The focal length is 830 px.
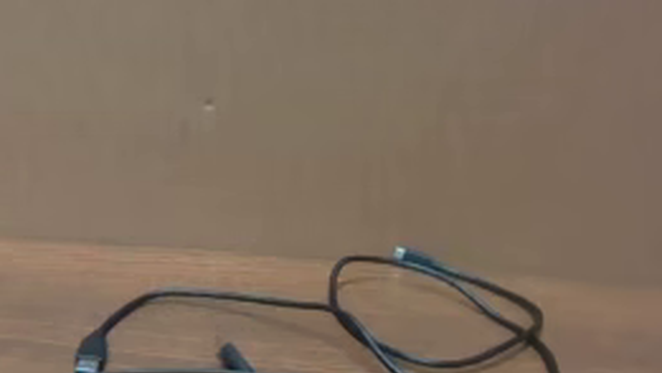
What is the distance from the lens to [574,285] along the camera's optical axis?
67.0 centimetres

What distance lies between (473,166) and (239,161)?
0.565ft

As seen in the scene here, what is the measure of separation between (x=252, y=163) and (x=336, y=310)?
13.3 centimetres

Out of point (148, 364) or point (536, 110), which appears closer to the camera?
point (148, 364)

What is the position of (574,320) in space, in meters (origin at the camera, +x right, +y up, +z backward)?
(0.165, -0.095, -0.604)

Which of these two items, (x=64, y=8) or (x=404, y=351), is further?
(x=64, y=8)

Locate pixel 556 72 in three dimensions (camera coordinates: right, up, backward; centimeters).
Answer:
(15.3, 7.7, -63.2)

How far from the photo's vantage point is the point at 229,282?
58.1cm

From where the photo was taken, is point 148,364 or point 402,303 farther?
point 402,303

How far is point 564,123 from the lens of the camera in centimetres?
64.5

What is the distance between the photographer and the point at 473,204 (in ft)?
2.148

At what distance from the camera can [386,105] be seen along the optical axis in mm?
620

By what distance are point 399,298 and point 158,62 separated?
239 millimetres

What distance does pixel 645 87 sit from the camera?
64.6 centimetres

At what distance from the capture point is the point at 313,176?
0.628m

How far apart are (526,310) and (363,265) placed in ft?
0.392

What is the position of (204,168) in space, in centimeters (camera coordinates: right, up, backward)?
(-9.5, 1.3, -61.3)

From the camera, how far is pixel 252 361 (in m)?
0.485

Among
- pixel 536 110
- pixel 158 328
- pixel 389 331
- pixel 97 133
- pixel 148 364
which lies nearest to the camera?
pixel 148 364

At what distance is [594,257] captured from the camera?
2.243 feet

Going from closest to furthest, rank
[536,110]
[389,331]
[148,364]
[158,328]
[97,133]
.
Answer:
[148,364]
[158,328]
[389,331]
[97,133]
[536,110]

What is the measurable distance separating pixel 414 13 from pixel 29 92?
27.6cm

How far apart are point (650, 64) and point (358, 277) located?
0.819 ft
